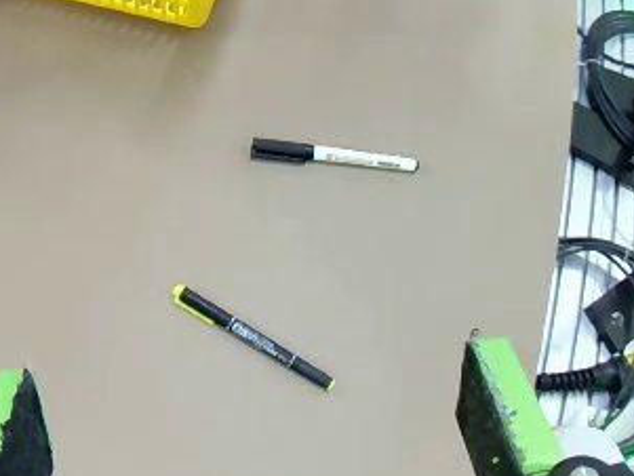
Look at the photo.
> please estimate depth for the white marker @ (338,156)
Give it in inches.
approx. 24.2 inches
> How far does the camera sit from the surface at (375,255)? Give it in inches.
approx. 23.4 inches
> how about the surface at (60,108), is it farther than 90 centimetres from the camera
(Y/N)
N
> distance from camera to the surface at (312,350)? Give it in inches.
approx. 22.0 inches
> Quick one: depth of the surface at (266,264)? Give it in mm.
approx. 576 millimetres
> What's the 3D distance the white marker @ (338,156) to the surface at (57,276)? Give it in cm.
approx. 24.0 centimetres
